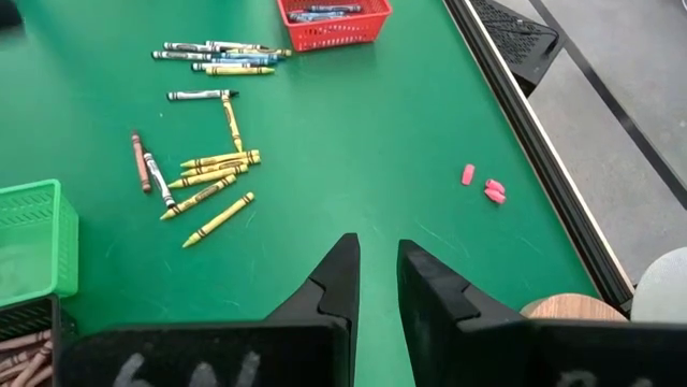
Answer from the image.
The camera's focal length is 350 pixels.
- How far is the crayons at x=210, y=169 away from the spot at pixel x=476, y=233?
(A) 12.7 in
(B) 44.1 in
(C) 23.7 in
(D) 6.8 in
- A
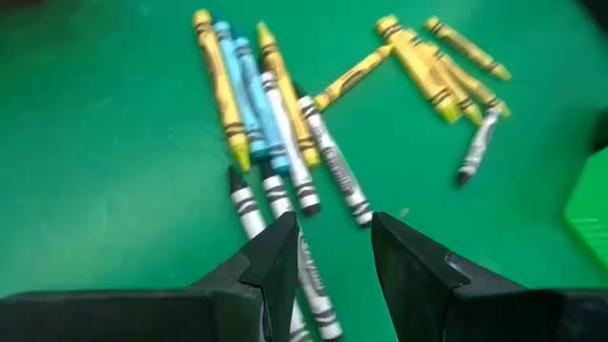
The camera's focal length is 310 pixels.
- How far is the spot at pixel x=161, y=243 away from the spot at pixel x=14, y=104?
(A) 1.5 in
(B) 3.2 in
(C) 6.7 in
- B
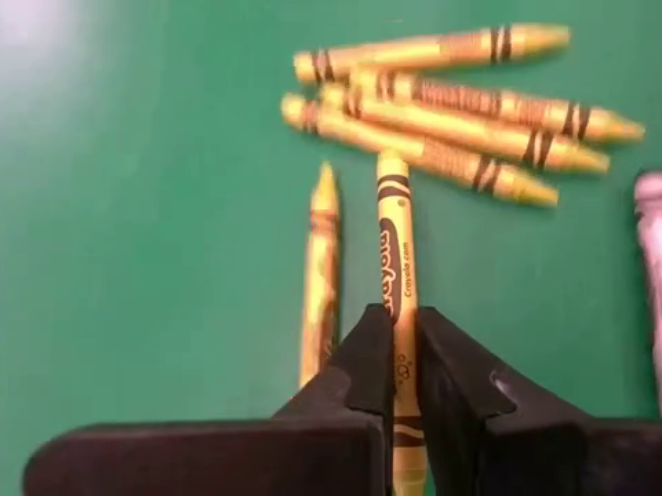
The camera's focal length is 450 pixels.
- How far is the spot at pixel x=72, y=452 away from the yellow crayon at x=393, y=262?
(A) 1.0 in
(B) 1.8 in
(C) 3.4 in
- C
